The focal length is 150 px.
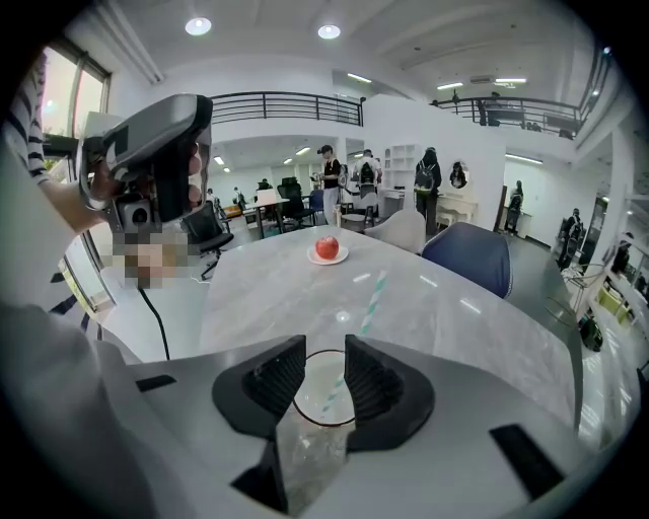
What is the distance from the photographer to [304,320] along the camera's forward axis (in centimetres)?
31.1

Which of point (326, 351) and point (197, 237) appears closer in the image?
point (326, 351)

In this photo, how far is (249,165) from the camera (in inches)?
190.03

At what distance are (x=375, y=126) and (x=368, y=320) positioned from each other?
535.2 centimetres

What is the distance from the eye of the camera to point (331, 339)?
0.881 feet

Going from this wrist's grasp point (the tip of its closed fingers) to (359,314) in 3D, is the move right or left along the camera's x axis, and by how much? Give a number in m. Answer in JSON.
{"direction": "right", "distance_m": 0.079}

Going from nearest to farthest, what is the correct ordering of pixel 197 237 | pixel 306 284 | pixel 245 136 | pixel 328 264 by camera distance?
1. pixel 306 284
2. pixel 328 264
3. pixel 197 237
4. pixel 245 136

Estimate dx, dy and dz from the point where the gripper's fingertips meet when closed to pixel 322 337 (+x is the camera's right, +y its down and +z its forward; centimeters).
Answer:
(0.2, 9.2, 16.7)

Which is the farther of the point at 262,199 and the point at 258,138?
the point at 258,138

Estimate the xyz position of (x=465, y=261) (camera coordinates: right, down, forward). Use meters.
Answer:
(0.635, 0.000, 0.550)

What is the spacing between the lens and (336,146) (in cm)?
421.9

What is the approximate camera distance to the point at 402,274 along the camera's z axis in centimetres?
42.9

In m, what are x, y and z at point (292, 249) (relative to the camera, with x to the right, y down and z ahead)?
(-0.143, -0.048, 0.648)

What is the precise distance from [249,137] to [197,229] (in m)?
2.888

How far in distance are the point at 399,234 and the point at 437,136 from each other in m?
3.412

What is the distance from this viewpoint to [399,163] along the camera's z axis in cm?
333.3

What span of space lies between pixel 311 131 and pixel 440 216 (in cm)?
395.1

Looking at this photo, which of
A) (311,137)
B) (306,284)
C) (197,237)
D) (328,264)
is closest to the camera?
(306,284)

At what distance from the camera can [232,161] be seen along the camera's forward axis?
441.6cm

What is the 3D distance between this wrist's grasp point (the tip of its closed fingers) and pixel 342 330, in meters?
0.200

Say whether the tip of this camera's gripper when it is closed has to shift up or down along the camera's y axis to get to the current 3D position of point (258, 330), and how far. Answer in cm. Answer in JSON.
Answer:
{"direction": "down", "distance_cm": 9.4}

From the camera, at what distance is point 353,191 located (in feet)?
13.396

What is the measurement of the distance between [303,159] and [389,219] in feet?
17.990

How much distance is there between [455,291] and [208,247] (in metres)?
2.136

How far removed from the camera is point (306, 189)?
17.325 ft

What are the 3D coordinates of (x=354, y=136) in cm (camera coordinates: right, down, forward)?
(90.5, -394.8, 400.5)

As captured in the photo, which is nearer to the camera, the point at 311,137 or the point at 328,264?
the point at 328,264
